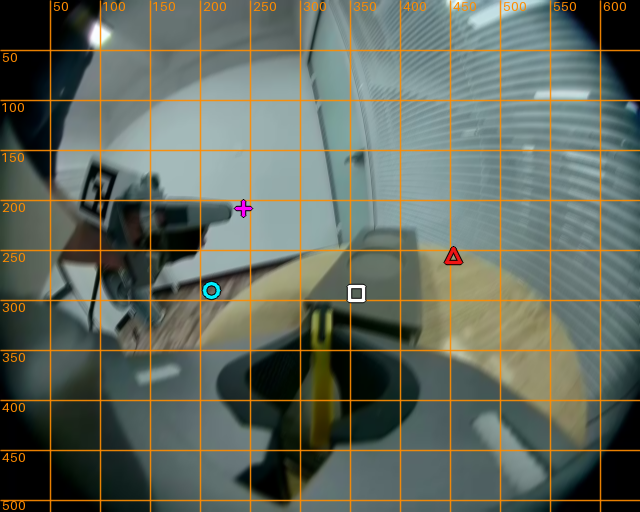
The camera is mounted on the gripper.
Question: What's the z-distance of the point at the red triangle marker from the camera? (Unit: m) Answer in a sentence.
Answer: The point at the red triangle marker has a depth from the camera of 0.3 m.

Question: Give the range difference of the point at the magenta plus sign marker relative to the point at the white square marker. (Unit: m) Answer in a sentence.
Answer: The depth gap between the point at the white square marker and the farther point at the magenta plus sign marker is 1.4 m.

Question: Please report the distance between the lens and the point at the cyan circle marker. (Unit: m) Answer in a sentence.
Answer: As far as I can tell, the point at the cyan circle marker is 1.7 m from the camera.

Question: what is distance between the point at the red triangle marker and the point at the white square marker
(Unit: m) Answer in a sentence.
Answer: The direct distance between the point at the red triangle marker and the point at the white square marker works out to 0.3 m.

